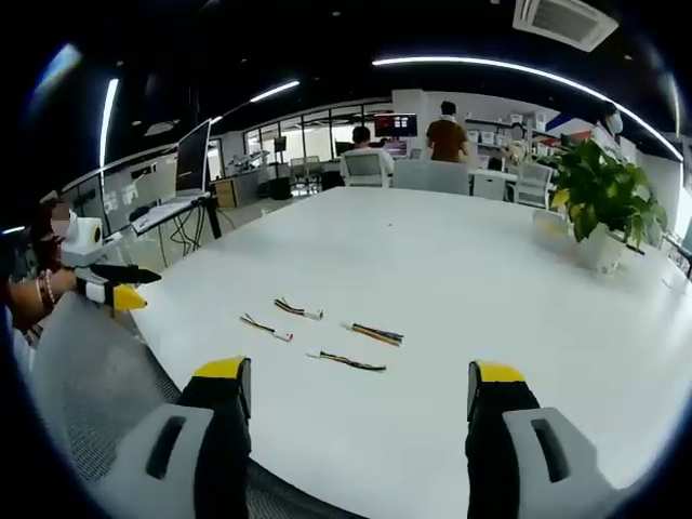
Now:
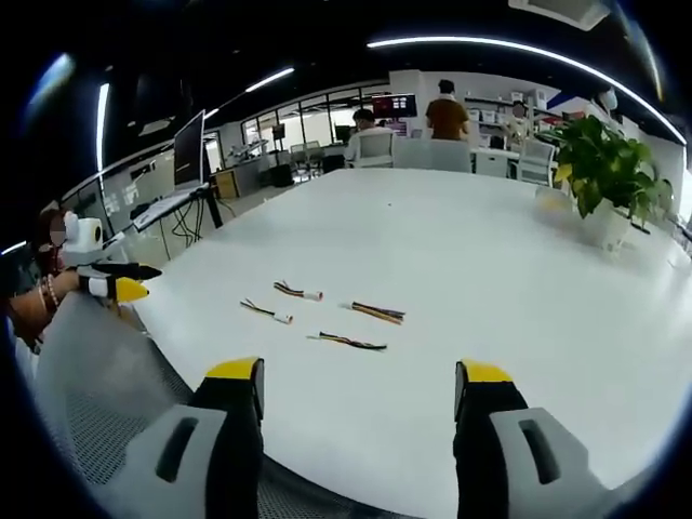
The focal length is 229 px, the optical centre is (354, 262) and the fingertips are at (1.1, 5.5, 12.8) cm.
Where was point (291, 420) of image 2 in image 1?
[290, 434]
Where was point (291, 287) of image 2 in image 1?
[291, 304]
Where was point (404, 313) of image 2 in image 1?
[403, 335]
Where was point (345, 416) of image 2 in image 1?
[344, 434]
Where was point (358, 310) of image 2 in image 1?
[358, 331]
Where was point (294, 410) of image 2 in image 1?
[293, 425]
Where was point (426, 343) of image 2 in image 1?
[424, 365]
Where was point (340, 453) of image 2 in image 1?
[339, 468]
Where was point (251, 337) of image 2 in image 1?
[249, 351]
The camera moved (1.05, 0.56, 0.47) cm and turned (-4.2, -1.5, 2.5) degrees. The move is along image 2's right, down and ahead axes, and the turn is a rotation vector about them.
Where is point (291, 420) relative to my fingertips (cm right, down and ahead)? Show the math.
Match in image 1: (290, 434)
Lens distortion: large, but it mostly cancels out here
With the camera's turn undone = (290, 434) rotated by (4.2, 1.5, -2.5) degrees = (306, 410)
Parallax in x = 306 - 291 = 15 px
Pixels from centre = 306 - 354 = -48 px
Depth = (focal length * move right - pixels from centre * move ahead) / parallax = (229 * 1.05 - (-48) * 0.47) / 15 = (240.45 - (-22.56)) / 15 = 263.01 / 15 = 17.5 cm
Right of the camera ≈ -6.0 cm
Down from the camera ≈ 15.0 cm
From the fingertips = (right, down, depth) - fingertips = (-6.0, 15.0, 17.5) - (1.1, 5.5, 12.8) = (-7.1, 9.5, 4.7) cm
Between the fingers? no
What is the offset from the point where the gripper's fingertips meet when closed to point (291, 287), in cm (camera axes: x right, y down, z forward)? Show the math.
Match in image 1: (291, 304)
Lens distortion: small
With the camera's turn undone = (291, 304) rotated by (4.2, 1.5, -2.5) degrees = (300, 289)
Parallax in x = 300 - 291 = 9 px, too small to triangulate
Depth ≈ 34.5 cm
Right of the camera ≈ -9.8 cm
Down from the camera ≈ 3.7 cm
From the fingertips = (right, down, depth) - fingertips = (-9.8, 3.7, 34.5) - (1.1, 5.5, 12.8) = (-10.9, -1.8, 21.7) cm
Between the fingers? no
